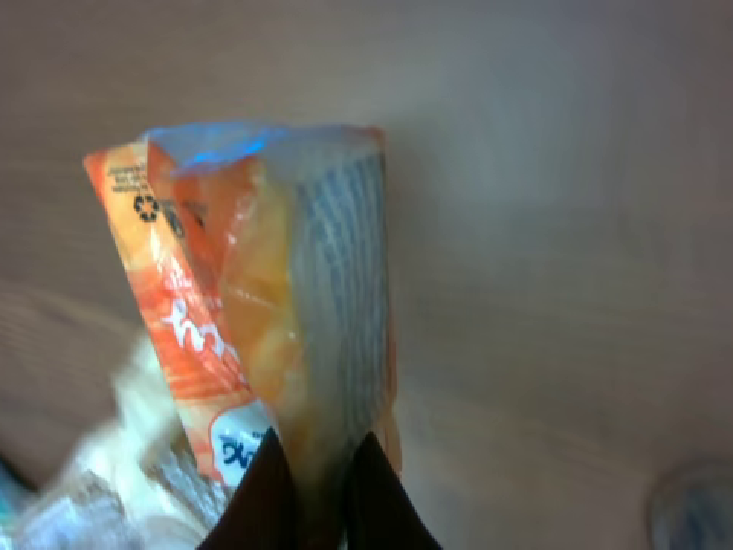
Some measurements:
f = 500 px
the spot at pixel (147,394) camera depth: 11.1 in
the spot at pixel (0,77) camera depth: 10.5 in
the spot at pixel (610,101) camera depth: 9.7 in
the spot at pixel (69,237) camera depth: 11.0 in
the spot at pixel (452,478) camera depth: 11.2 in
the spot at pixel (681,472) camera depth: 10.8 in
